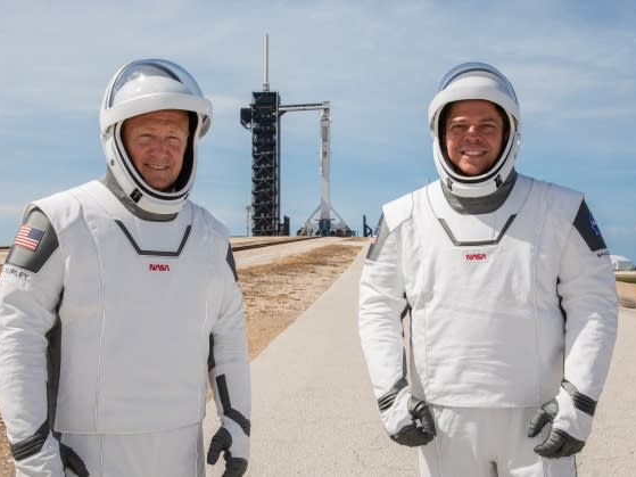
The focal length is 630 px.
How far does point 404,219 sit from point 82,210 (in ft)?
4.53

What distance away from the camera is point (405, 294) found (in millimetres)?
2893

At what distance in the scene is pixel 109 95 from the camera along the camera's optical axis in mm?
2620

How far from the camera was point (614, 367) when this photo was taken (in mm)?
7535

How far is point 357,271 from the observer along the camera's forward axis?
2221 cm

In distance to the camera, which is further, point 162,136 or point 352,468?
point 352,468

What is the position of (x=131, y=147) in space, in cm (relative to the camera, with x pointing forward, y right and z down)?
(255, -76, -37)

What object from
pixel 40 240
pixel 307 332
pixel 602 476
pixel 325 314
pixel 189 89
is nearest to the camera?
pixel 40 240

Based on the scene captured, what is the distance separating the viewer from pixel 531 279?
2.63 m

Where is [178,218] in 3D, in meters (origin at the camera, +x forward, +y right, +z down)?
(2.57, -0.57, -0.08)

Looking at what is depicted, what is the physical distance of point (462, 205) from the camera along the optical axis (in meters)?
2.83

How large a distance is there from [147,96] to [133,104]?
0.06m

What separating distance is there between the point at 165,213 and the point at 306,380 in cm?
451

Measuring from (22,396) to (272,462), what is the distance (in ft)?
8.51

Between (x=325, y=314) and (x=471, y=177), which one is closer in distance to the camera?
(x=471, y=177)

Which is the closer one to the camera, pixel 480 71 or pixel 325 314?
pixel 480 71

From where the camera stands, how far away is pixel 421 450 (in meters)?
2.82

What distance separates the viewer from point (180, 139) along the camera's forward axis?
2594 millimetres

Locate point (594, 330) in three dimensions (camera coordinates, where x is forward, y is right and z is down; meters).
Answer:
(2.60, 1.15, 0.38)

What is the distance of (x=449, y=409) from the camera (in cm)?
270

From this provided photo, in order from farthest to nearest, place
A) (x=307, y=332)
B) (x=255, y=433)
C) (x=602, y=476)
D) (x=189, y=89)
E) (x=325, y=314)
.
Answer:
(x=325, y=314) → (x=307, y=332) → (x=255, y=433) → (x=602, y=476) → (x=189, y=89)

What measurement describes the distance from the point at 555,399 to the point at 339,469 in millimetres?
2182

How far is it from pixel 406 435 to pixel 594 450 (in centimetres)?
274
